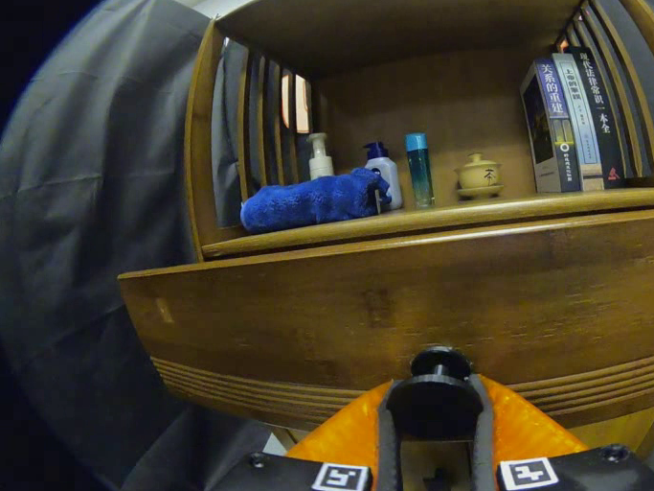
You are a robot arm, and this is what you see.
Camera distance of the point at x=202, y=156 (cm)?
~36.5 centimeters
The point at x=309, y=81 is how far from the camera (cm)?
~64.2 centimeters
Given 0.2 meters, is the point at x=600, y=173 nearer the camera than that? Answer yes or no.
no
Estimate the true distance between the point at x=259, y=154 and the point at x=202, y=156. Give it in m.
~0.134 meters
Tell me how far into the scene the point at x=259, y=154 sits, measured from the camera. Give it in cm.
~48.4 centimeters
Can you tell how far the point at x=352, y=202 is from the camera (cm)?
~35.8 centimeters
